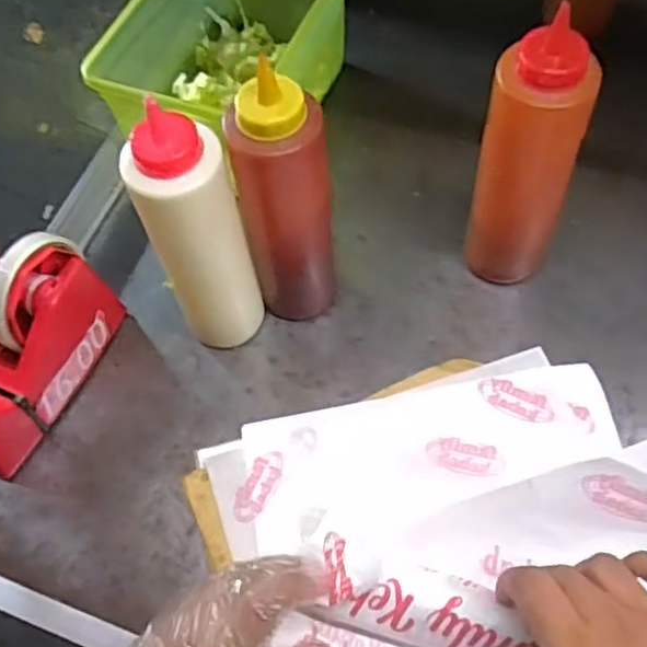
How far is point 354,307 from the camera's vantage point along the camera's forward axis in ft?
1.93

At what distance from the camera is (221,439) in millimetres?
537

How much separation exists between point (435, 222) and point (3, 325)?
336 mm

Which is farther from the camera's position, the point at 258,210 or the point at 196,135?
the point at 258,210

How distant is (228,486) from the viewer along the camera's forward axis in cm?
50.8

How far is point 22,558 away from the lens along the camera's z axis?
501 millimetres

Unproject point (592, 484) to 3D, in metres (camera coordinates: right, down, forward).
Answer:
(0.165, 0.099, 0.454)

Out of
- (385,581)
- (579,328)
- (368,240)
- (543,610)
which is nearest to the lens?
(543,610)

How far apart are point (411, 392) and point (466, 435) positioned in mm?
49

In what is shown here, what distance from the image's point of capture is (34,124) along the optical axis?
2303 millimetres

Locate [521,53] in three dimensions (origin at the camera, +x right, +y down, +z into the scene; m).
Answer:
(0.112, -0.150, 0.447)

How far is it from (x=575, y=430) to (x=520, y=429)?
0.04m

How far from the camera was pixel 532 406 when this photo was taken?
20.32 inches

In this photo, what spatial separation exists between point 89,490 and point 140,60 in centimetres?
38.0

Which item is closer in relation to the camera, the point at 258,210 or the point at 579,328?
the point at 258,210

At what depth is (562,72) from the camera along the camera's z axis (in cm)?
44.4

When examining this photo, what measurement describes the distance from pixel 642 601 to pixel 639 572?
0.03 m

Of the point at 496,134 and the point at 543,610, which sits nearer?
the point at 543,610

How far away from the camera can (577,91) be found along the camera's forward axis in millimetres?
454

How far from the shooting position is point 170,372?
56.8 centimetres

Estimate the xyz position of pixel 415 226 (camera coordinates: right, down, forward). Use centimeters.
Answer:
(7.4, -7.7, 62.1)

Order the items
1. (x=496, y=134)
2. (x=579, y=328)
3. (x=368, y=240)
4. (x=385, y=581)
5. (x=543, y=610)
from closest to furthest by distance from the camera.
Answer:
1. (x=543, y=610)
2. (x=385, y=581)
3. (x=496, y=134)
4. (x=579, y=328)
5. (x=368, y=240)

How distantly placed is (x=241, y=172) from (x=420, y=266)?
187mm
